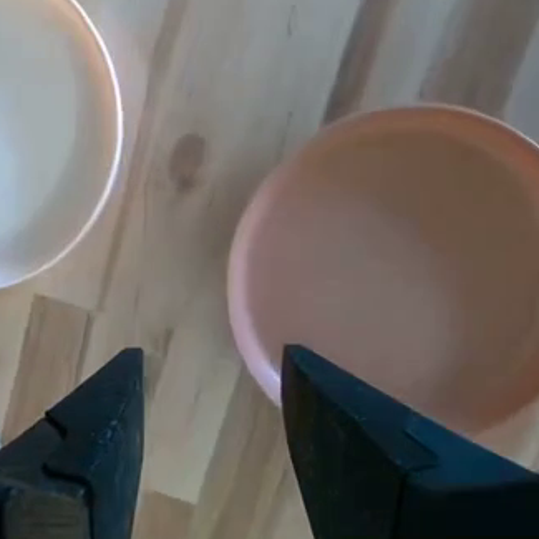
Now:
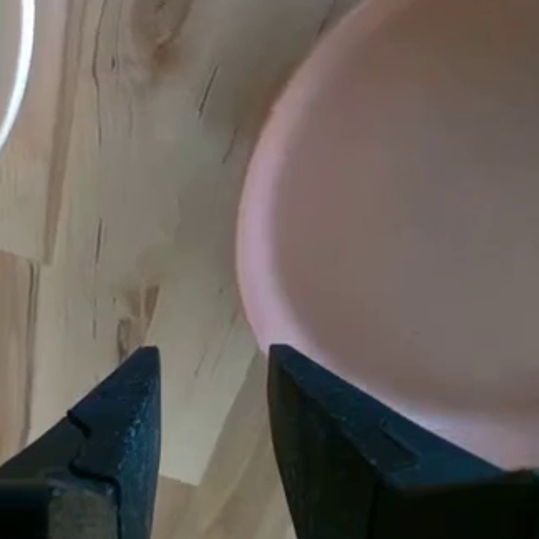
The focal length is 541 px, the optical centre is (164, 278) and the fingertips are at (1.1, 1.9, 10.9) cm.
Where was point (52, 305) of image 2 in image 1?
[98, 346]
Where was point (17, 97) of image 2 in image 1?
[107, 192]
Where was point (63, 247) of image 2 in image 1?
[112, 303]
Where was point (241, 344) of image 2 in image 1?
[228, 373]
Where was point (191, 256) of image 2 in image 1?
[196, 308]
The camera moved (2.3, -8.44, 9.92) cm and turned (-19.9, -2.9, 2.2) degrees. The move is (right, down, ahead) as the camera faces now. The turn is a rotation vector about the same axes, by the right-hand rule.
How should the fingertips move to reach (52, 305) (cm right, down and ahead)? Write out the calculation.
Match in image 1: (98, 346)
Lens distortion: small
Corrected for the turn = (98, 346) rotated by (19.9, 2.9, -2.2) degrees = (124, 158)
Parallax in y = 158 − 305 = -147 px
Pixels from centre = 158 − 278 = -120 px
Depth = (focal length × move down − pixels from centre × move ahead) / parallax = (541 × (-8.44) − (-120) × 9.92) / (-147) = (-4566.04 − (-1190.4)) / (-147) = -3375.64 / (-147) = 23.0 cm
Right of the camera = (x − centre x) × depth / focal length = (52 − 164) × 23.0 / 541 = -4.8 cm
Down from the camera = (y − centre y) × depth / focal length = (305 − 278) × 23.0 / 541 = 1.1 cm
Offset = (right, down, depth) − fingertips = (-4.8, 1.1, 23.0) − (1.1, 1.9, 10.9) = (-5.9, -0.8, 12.1) cm
Between the fingers? no
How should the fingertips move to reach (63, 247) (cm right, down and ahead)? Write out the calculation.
Match in image 1: (112, 303)
Lens distortion: small
Corrected for the turn = (112, 303) rotated by (19.9, 2.9, -2.2) degrees = (135, 112)
Parallax in y = 112 − 247 = -135 px
Pixels from centre = 112 − 278 = -166 px
Depth = (focal length × move down − pixels from centre × move ahead) / parallax = (541 × (-8.44) − (-166) × 9.92) / (-135) = (-4566.04 − (-1646.72)) / (-135) = -2919.32 / (-135) = 21.6 cm
Right of the camera = (x − centre x) × depth / focal length = (63 − 164) × 21.6 / 541 = -4.0 cm
Down from the camera = (y − centre y) × depth / focal length = (247 − 278) × 21.6 / 541 = -1.2 cm
Offset = (right, down, depth) − fingertips = (-4.0, -1.2, 21.6) − (1.1, 1.9, 10.9) = (-5.1, -3.1, 10.7) cm
Between the fingers? no
